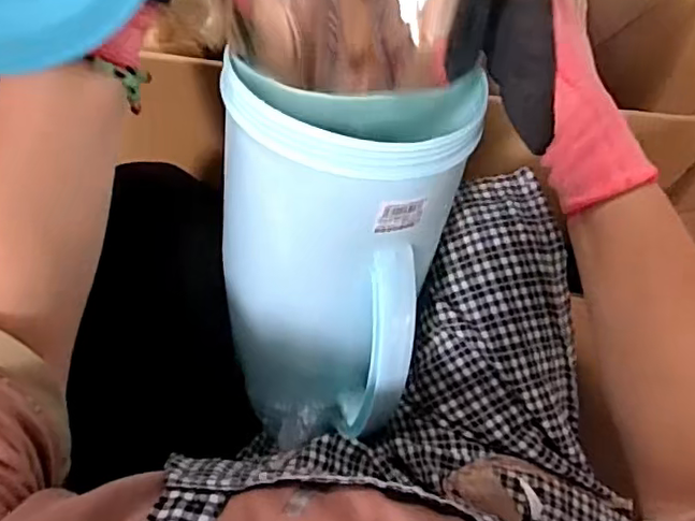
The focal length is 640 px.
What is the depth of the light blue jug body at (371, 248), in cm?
43.1
